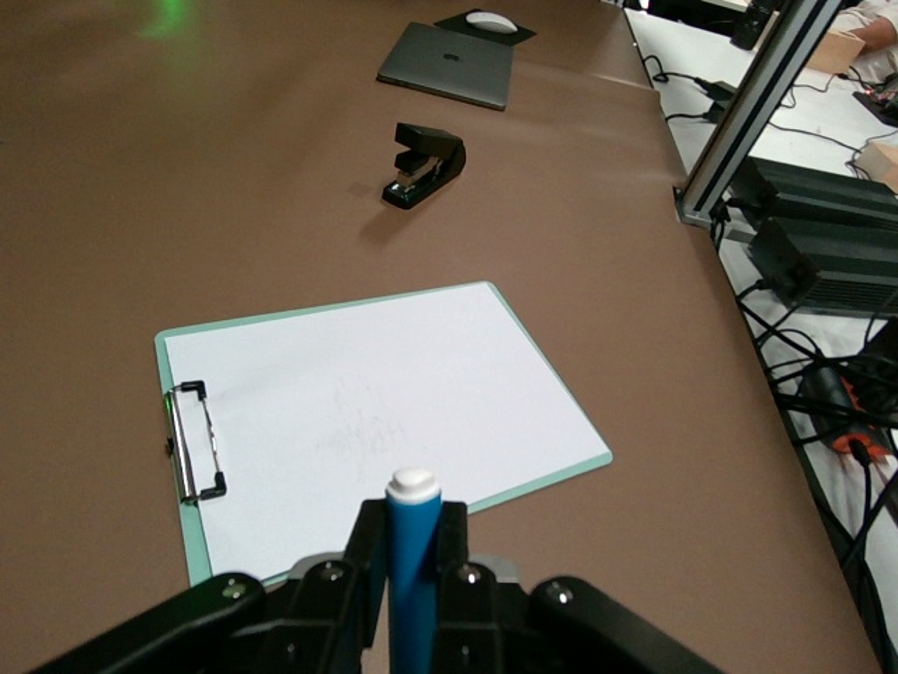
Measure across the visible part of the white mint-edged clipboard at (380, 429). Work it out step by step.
Physical size ≈ 30.0 cm
Endpoints: (190, 458), (574, 400)
Size in the image = sqrt((574 - 190)^2 + (458 - 400)^2) = 388 px
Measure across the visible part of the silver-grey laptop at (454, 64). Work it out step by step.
Physical size ≈ 20.9 cm
Endpoints: (393, 50), (509, 78)
Size in the image = sqrt((509 - 393)^2 + (78 - 50)^2) = 119 px
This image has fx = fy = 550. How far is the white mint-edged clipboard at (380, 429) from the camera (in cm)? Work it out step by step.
Distance = focal length * physical size / size in the image = 550 * 30.0 / 388 = 42.5 cm
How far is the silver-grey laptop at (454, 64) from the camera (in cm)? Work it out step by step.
Distance = focal length * physical size / size in the image = 550 * 20.9 / 119 = 96.6 cm
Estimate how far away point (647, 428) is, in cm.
46.6
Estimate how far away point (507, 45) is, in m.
1.090
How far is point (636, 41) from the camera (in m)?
1.369
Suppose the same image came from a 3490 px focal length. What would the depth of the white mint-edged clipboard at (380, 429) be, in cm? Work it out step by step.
Distance = focal length * physical size / size in the image = 3490 * 30.0 / 388 = 269.8 cm
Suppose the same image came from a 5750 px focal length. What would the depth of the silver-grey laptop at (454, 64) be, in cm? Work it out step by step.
Distance = focal length * physical size / size in the image = 5750 * 20.9 / 119 = 1009.9 cm
